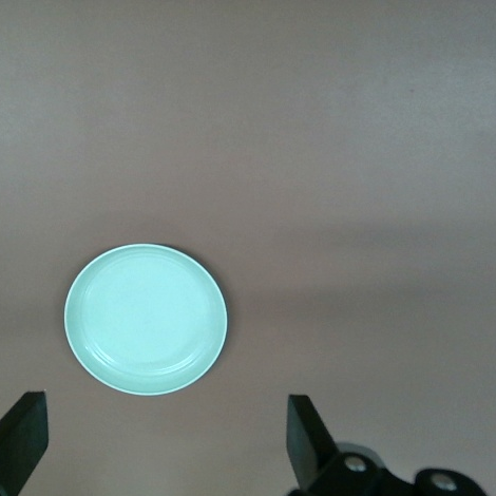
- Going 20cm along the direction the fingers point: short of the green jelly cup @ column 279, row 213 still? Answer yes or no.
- There isn't a green jelly cup in this view.
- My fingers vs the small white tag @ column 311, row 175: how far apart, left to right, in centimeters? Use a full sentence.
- I don't see any small white tag in this image.
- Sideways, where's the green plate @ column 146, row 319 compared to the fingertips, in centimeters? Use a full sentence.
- With respect to the gripper tips, the lateral displacement of the green plate @ column 146, row 319 is 5.1cm left.
